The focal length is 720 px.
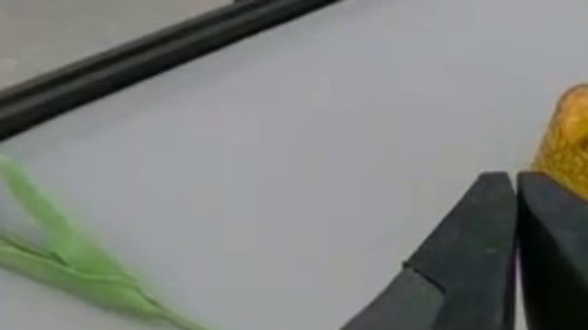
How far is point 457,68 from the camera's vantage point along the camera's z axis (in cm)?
52.5

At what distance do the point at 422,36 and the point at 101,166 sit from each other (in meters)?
0.249

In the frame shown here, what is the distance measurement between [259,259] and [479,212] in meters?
0.325

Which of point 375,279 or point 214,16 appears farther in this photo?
point 214,16

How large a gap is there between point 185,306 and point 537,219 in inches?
12.44

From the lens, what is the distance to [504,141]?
484 mm

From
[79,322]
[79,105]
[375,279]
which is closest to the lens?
[79,322]

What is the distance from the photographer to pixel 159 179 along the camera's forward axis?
43.2cm

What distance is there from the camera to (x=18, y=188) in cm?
39.8

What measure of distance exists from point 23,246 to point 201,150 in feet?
0.353

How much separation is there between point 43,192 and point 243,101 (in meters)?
0.127

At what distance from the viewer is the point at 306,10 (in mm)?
538

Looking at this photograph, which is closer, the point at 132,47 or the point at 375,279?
the point at 375,279

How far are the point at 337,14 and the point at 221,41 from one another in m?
0.095

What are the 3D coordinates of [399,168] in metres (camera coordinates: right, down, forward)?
(0.068, 0.002, 0.459)

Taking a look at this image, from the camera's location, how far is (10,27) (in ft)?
5.507

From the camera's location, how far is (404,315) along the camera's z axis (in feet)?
0.216

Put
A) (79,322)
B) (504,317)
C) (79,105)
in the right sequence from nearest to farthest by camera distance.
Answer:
(504,317) < (79,322) < (79,105)

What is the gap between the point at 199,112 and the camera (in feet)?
1.529

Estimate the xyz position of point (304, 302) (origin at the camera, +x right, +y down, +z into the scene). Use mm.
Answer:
(7, 71, 395)

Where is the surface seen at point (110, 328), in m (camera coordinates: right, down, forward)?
(-0.083, 0.075, 0.372)

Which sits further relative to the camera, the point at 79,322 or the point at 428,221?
the point at 428,221

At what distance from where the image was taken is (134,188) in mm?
425
